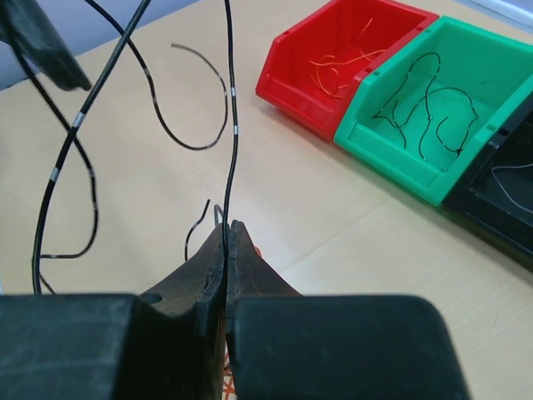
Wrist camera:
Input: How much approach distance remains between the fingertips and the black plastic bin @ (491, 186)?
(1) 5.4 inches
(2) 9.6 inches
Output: (1)
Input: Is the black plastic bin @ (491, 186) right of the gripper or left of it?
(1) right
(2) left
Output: (1)
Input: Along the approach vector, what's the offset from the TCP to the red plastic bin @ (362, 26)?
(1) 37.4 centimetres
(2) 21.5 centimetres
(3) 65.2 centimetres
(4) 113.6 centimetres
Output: (1)
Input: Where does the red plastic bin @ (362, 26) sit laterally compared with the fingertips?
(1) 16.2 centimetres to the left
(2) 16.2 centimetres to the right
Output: (2)
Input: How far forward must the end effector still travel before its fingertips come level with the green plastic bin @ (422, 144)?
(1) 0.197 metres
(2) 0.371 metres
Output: (1)
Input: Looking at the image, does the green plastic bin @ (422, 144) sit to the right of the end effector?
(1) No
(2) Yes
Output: (2)
